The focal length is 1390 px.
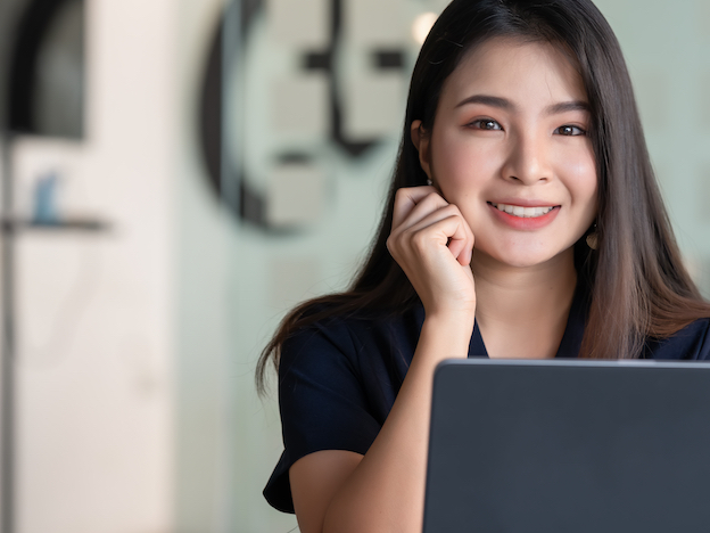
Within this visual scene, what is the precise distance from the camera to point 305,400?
1620 millimetres

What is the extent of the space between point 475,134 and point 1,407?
2.64 metres

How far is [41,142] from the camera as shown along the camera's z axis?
4.05 meters

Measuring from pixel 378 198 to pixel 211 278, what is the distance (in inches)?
22.2

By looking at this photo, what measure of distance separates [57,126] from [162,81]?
61cm

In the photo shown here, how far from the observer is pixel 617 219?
161cm

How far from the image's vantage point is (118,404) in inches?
170

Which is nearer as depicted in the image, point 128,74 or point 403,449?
point 403,449

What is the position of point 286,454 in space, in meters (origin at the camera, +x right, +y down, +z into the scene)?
(-0.08, 0.22, 1.62)

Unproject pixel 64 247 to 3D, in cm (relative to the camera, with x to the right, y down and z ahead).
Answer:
(-88, -6, 419)

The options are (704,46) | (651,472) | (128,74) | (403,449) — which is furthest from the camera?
(128,74)

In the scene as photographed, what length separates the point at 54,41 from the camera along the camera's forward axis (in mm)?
3936

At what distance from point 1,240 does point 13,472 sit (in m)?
0.67

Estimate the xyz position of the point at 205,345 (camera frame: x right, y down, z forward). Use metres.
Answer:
(-0.43, 0.23, 4.00)

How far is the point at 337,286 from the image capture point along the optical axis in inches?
152

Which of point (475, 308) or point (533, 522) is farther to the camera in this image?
point (475, 308)

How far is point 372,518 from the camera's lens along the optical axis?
1.44 meters

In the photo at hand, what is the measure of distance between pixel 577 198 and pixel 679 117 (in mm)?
2189

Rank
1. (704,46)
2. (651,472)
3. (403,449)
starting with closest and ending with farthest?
(651,472) < (403,449) < (704,46)

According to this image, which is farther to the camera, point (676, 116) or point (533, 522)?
point (676, 116)

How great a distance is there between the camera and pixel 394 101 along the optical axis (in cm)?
385

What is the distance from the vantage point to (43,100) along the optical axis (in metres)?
3.87

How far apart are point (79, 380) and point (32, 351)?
0.69 feet
